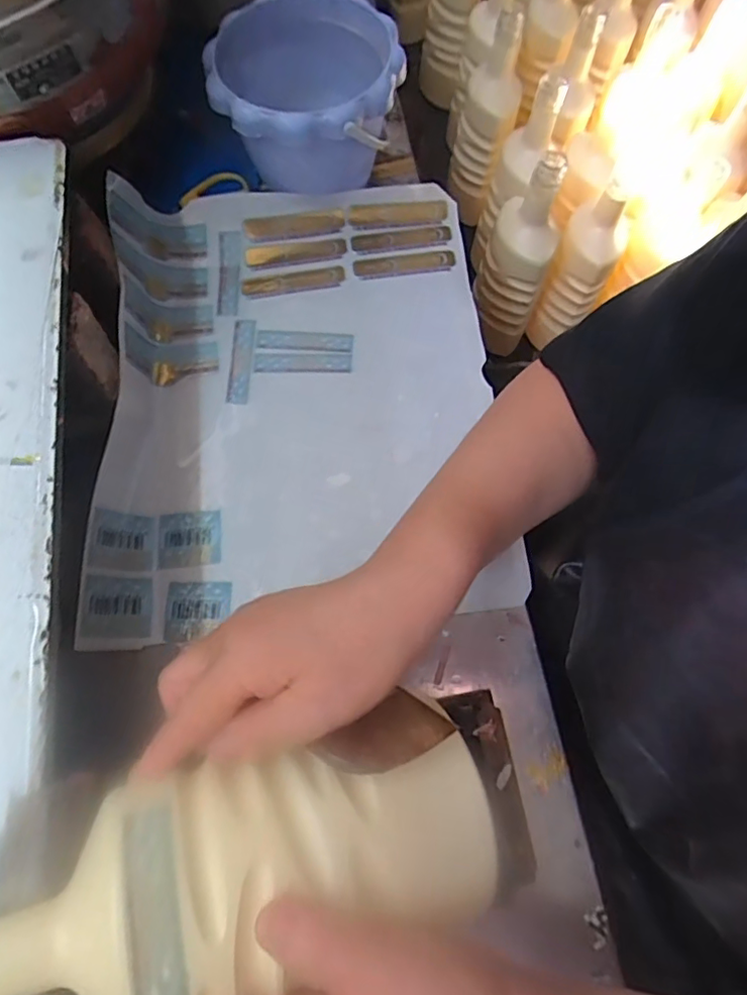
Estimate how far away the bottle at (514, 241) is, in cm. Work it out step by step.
Endpoints: (561, 155), (486, 349)
Real span: about 24.8 cm
Span in the image = sqrt((561 - 486)^2 + (349 - 155)^2) = 208 px
Focal length: about 570 px
Distance from the camera = focal length * real span / span in the image = 570 * 24.8 / 208 = 68.0 cm
